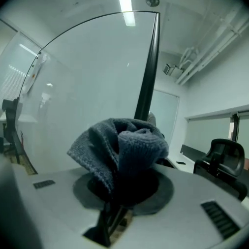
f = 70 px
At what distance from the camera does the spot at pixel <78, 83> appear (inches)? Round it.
6
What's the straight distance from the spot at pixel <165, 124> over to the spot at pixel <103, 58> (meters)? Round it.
2.15
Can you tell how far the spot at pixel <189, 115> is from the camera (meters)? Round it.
1.72
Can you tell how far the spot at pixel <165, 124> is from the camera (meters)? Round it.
1.93
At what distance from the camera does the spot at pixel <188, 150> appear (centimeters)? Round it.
117
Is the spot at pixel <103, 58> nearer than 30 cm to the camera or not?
yes
